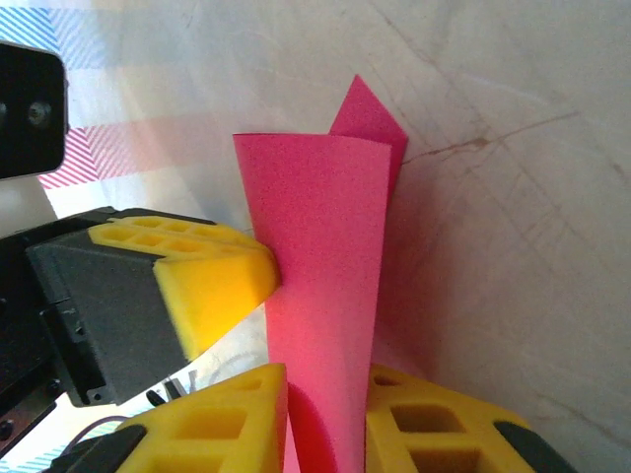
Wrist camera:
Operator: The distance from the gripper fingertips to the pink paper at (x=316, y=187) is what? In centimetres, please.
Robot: About 4.9 centimetres.
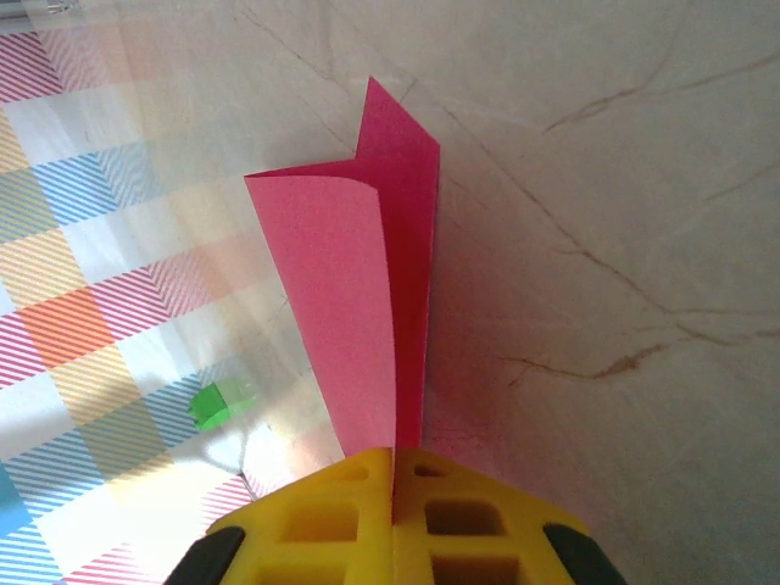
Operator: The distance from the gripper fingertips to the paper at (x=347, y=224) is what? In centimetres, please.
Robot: About 5.1 centimetres.
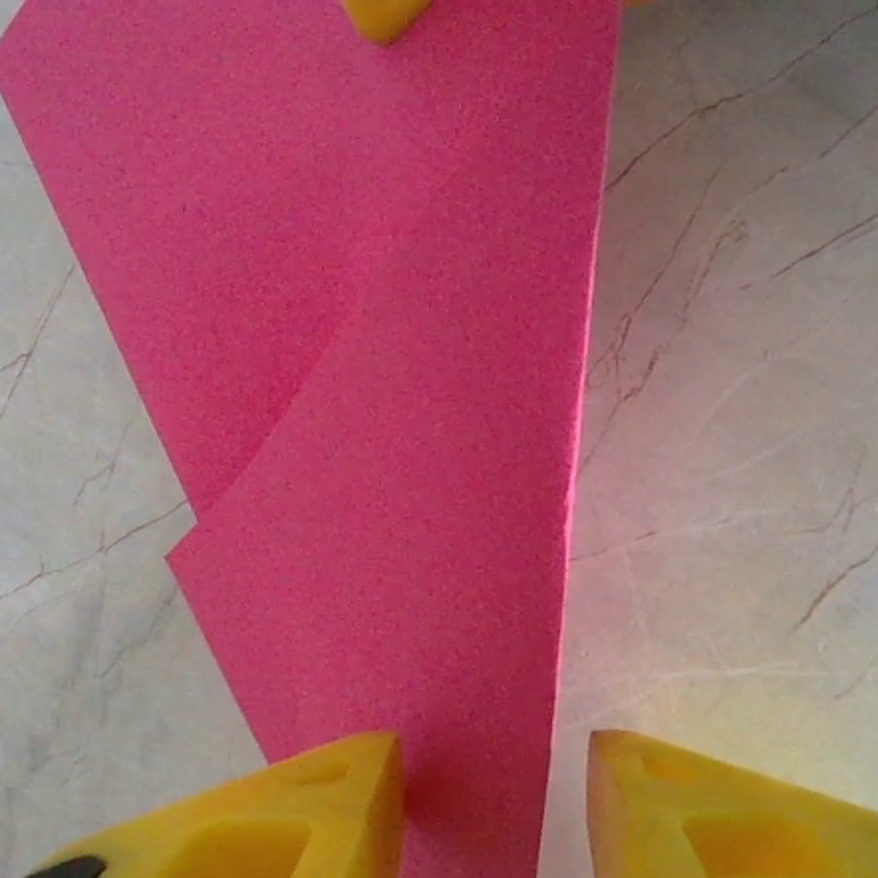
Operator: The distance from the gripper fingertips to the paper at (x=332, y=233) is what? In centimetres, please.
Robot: About 7.8 centimetres.
